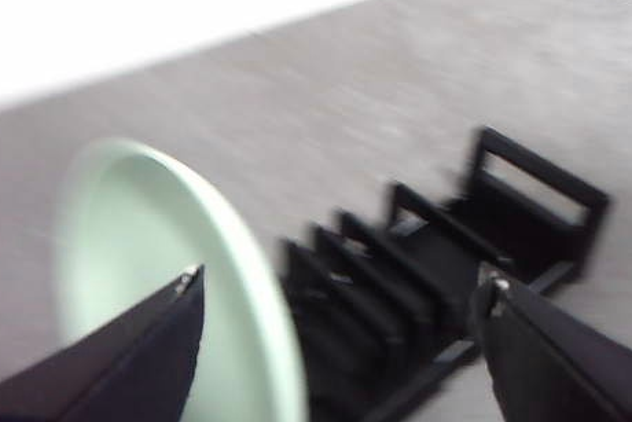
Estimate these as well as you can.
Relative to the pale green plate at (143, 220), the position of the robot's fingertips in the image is lower.
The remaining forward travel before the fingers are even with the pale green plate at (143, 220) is 183mm.
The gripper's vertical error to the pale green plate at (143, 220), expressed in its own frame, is 74mm down.
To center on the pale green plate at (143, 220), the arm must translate left.
